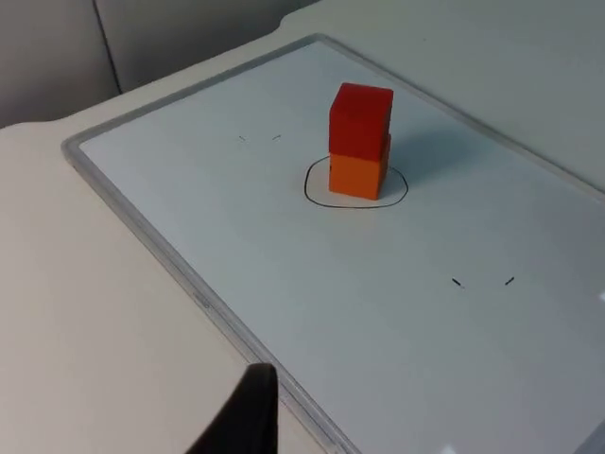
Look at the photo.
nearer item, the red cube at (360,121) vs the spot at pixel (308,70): red cube at (360,121)
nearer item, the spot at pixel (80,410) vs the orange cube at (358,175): spot at pixel (80,410)
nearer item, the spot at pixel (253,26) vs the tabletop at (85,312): tabletop at (85,312)
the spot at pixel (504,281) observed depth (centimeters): 51.5
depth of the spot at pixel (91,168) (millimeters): 637
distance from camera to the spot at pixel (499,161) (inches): 24.9
